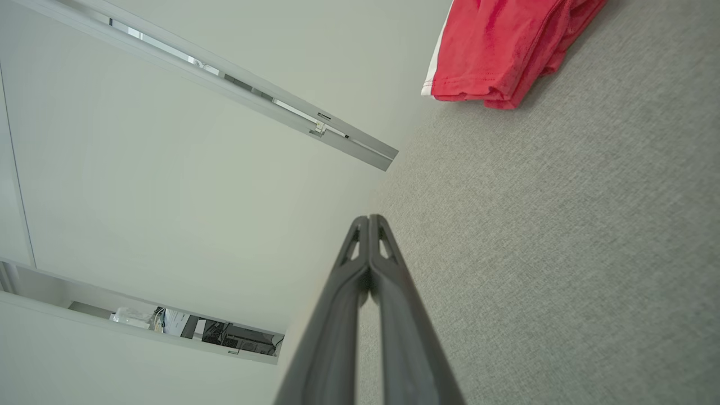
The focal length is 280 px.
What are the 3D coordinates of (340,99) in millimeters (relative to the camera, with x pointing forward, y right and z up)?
(710, -50, 261)

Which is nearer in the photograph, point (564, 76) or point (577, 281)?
point (577, 281)

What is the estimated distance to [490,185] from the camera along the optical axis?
9.11 inches

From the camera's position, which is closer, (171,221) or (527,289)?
(527,289)

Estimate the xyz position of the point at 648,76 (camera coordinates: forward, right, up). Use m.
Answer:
(0.151, 0.167, 0.072)

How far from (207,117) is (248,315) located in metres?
0.889

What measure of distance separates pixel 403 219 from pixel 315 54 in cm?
50.6

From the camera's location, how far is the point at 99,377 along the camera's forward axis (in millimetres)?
946

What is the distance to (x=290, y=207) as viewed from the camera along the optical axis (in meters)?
0.902

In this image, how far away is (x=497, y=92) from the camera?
0.717 feet

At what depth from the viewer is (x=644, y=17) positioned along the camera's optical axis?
0.536 ft

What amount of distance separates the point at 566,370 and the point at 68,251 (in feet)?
4.743

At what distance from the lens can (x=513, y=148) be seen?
0.224 m

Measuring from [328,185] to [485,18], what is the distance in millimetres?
670

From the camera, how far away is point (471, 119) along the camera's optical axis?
29.5cm

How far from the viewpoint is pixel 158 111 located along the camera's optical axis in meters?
0.709

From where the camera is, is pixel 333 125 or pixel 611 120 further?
pixel 333 125

